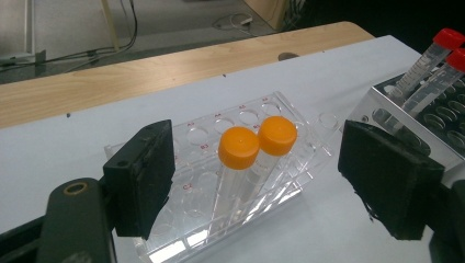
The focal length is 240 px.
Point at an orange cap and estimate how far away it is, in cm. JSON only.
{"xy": [239, 146], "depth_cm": 12.0}
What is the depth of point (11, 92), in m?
0.301
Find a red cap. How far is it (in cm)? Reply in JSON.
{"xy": [450, 38], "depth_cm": 21.4}
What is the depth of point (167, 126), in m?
0.094
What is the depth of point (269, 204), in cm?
22.6
